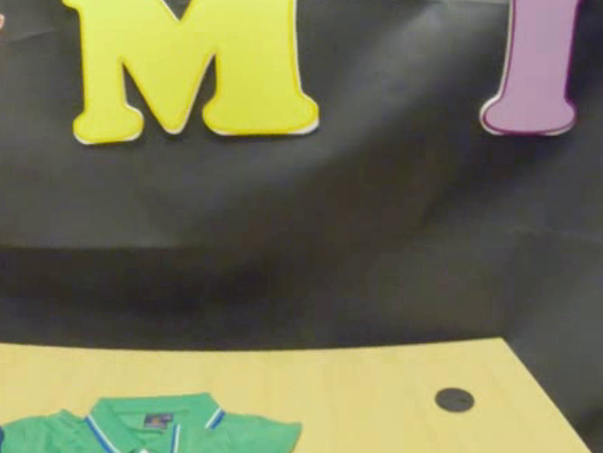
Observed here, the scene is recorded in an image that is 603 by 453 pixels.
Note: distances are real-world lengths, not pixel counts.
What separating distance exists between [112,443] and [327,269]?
0.395 meters

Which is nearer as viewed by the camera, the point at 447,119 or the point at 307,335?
the point at 447,119

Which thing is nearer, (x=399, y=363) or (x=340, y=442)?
(x=340, y=442)

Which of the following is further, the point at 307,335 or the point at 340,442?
the point at 307,335

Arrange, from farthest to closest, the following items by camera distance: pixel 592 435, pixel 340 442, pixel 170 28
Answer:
pixel 592 435 → pixel 170 28 → pixel 340 442

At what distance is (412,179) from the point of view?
0.579 m

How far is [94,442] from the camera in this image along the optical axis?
0.416 m

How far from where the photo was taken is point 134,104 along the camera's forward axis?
0.544 m

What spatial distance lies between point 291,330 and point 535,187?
0.446m

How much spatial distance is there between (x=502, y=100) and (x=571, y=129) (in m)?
0.118

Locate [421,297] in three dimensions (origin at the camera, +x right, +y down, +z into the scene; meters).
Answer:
(0.184, 0.119, 0.649)

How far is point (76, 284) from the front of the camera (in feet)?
2.090

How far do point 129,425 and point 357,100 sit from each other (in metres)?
0.537

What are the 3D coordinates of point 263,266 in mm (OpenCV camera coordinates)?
(-55, 65, 630)

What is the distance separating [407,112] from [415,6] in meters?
0.165

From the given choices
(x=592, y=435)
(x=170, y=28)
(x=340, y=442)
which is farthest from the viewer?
(x=592, y=435)

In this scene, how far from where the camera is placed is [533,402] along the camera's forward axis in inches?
19.58

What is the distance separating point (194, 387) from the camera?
0.550 metres

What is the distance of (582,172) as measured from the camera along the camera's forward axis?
54.9 cm

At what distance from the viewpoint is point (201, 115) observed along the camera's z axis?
21.67 inches

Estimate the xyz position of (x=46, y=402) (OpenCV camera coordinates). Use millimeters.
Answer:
(-351, 261, 483)

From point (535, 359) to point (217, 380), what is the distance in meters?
0.519

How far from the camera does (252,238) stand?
613mm
